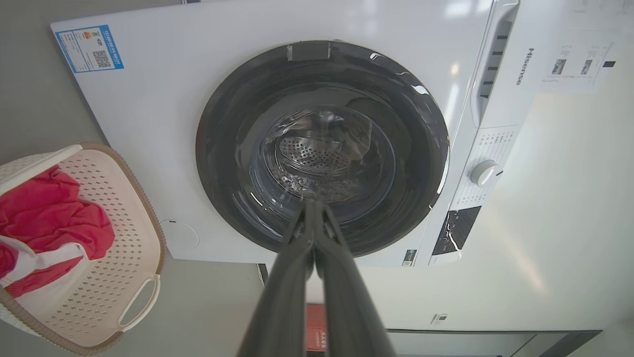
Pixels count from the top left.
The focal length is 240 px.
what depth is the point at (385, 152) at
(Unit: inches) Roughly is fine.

20 inches.

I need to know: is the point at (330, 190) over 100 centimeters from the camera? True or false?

False.

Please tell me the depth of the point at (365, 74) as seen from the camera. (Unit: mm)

393 millimeters.

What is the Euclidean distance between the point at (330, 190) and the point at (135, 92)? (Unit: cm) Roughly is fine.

46 centimeters.

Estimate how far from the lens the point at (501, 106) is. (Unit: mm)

445 millimeters.

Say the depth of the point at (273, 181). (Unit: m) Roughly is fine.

0.60 meters.

